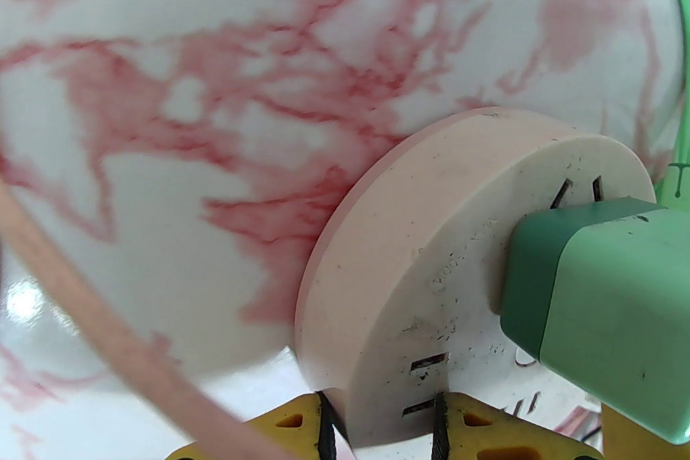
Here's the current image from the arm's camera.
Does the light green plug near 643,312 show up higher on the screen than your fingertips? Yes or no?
Yes

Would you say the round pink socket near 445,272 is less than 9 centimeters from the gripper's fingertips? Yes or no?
Yes

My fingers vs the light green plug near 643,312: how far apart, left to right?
Right by 4.4 centimeters

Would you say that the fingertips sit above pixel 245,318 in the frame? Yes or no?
No

